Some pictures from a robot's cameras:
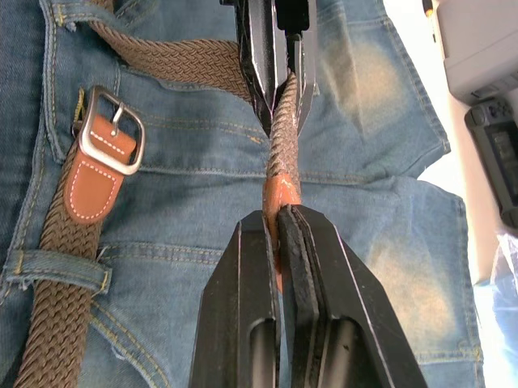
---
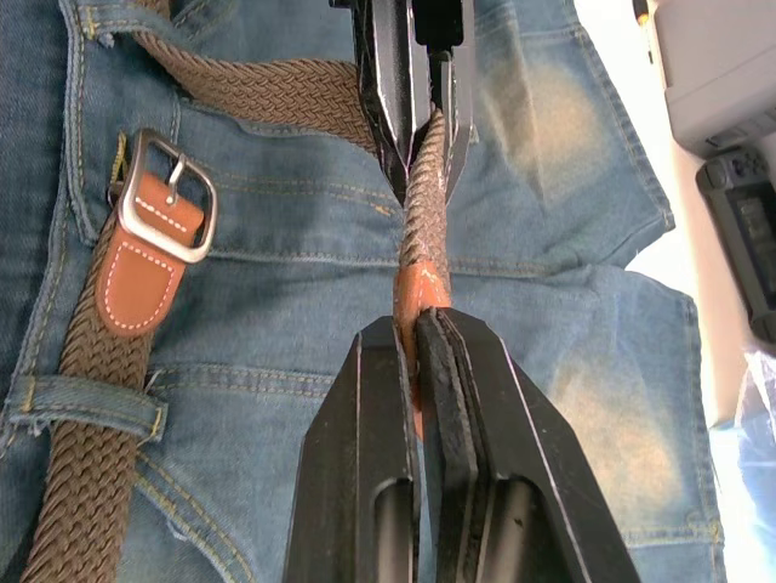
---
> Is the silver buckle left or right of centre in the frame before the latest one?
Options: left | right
left
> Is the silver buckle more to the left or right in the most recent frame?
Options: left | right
left
